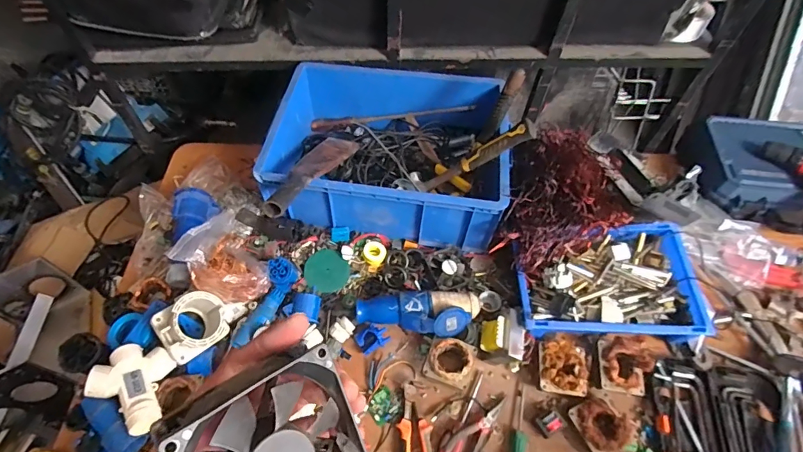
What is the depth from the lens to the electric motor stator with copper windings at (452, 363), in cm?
77.7
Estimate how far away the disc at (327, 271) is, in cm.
89.7
